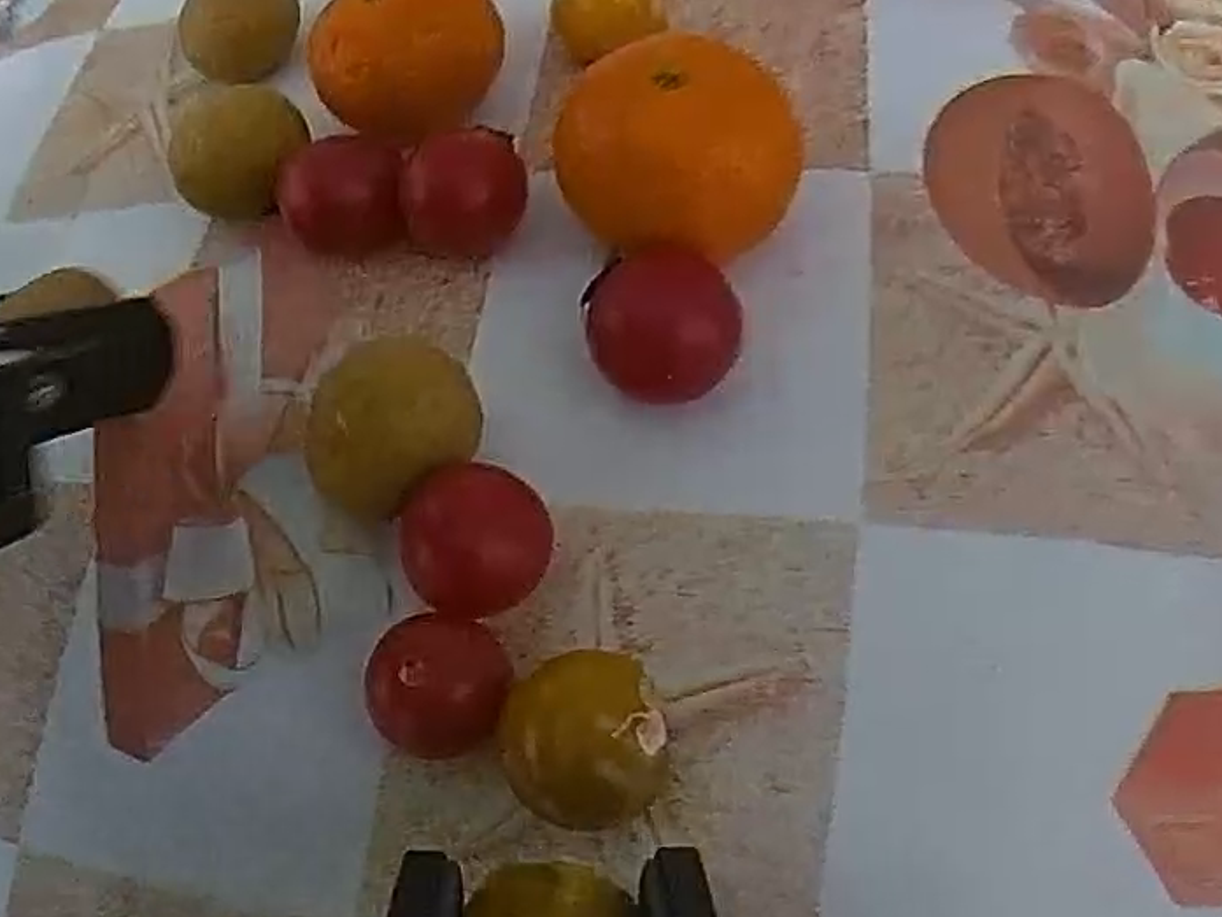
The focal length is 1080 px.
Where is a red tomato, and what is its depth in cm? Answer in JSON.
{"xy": [467, 530], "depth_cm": 14.5}
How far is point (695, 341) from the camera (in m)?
0.147
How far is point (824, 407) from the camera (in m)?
0.156
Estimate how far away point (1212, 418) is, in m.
0.140
